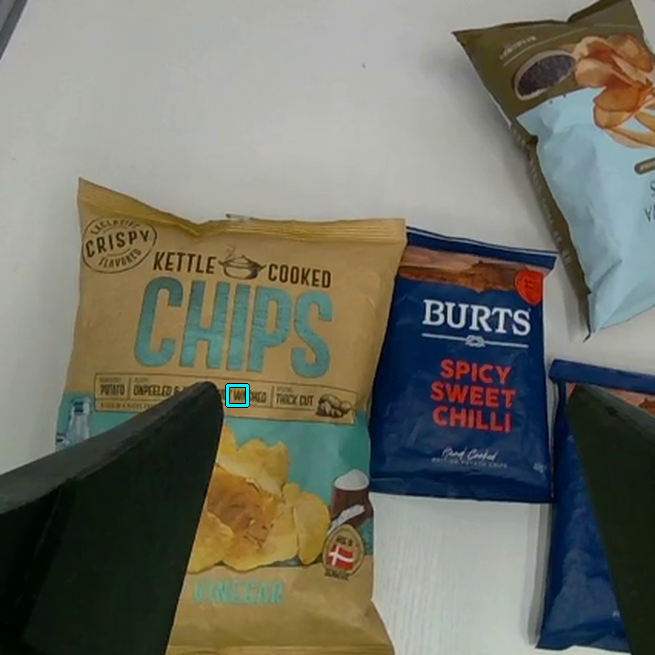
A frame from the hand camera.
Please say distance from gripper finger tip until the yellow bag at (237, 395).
roughly 21 centimeters
